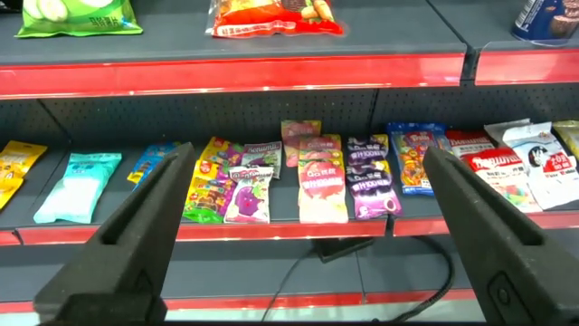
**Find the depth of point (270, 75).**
38 centimetres.

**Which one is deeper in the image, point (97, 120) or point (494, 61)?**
Point (97, 120).

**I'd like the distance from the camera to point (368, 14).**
45 centimetres.

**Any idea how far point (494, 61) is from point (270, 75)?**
28 centimetres.

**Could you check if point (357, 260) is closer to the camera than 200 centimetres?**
Yes.

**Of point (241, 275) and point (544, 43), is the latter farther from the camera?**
No.

